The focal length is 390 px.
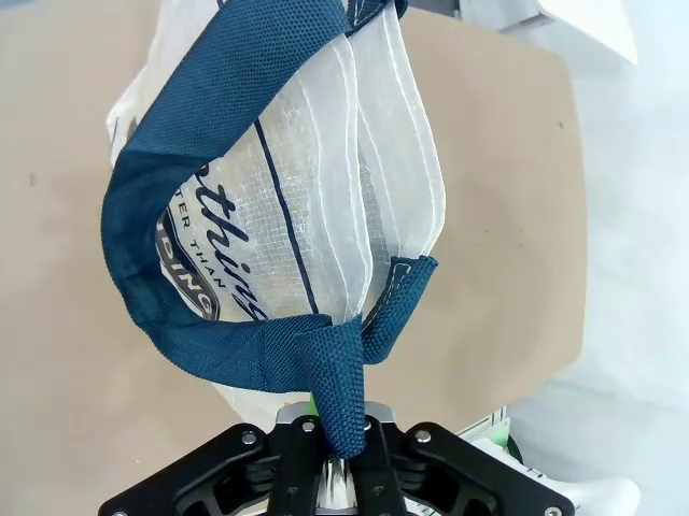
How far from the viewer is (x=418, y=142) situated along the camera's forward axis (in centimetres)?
11.9

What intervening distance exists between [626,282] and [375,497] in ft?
3.81

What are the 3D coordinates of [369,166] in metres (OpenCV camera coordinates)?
(0.006, -0.037, 0.122)

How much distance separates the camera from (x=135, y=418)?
0.34 metres

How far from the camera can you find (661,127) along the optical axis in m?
0.69

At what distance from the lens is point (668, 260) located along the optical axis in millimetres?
797

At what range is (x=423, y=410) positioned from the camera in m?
0.53

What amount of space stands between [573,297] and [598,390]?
59.6 centimetres

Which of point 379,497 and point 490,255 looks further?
point 490,255

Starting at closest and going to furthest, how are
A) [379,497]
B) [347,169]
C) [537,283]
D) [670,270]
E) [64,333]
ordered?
1. [379,497]
2. [347,169]
3. [64,333]
4. [537,283]
5. [670,270]

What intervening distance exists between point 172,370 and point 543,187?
2.048ft

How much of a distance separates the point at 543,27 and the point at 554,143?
532 mm

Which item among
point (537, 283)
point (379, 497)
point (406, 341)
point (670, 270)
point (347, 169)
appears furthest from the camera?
point (670, 270)

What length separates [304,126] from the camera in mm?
103

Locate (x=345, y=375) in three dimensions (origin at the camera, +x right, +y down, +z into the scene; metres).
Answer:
(-0.002, 0.026, 0.102)

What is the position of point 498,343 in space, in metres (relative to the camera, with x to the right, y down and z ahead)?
(0.237, 0.105, 0.592)

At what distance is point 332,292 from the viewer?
117 mm

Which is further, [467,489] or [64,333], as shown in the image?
[64,333]

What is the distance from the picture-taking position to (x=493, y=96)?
525 mm

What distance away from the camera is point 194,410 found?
1.219 ft

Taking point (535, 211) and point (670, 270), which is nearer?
point (535, 211)

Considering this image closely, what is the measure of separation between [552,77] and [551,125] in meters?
0.10

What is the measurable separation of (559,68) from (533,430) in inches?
50.02
